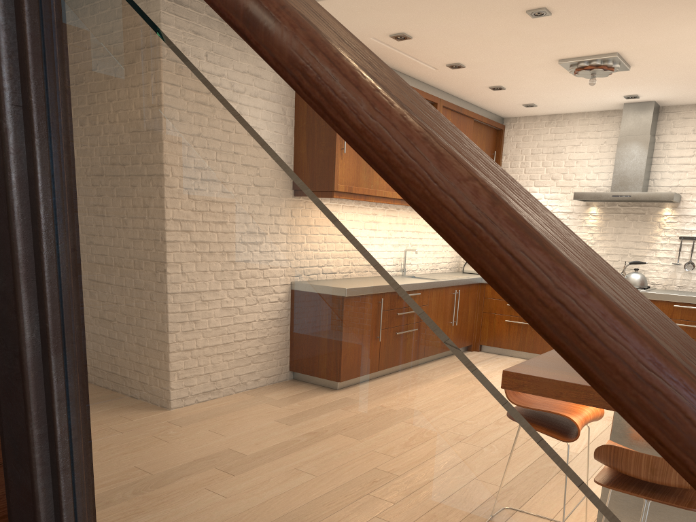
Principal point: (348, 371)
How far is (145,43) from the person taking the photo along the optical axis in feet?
1.80

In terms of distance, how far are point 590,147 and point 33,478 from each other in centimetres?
727

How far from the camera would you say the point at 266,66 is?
15.3ft

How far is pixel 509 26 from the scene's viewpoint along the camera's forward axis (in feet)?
13.4

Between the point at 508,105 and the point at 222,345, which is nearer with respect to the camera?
the point at 222,345

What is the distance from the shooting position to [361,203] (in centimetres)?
596

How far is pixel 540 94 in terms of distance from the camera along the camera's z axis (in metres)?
6.00

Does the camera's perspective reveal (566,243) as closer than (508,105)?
Yes

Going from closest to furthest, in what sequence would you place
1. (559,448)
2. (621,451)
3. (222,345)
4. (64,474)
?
(222,345) → (64,474) → (621,451) → (559,448)

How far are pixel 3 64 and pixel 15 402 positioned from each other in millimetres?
390

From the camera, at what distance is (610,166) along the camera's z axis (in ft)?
21.8

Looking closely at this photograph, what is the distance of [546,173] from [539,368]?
18.2ft

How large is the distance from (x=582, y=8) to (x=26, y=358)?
13.7 feet

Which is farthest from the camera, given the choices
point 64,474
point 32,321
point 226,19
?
point 64,474

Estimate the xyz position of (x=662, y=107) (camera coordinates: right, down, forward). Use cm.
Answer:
(332, -279, 626)

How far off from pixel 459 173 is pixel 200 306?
304 millimetres

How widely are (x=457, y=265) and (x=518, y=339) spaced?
148cm

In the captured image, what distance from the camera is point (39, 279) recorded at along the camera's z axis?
0.71 metres

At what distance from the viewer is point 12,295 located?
71 cm

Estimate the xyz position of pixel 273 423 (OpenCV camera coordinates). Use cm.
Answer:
(-7, 5, 53)

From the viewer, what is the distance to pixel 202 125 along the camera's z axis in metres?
0.52

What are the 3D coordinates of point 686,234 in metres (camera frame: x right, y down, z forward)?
(3.60, -1.46, 6.31)
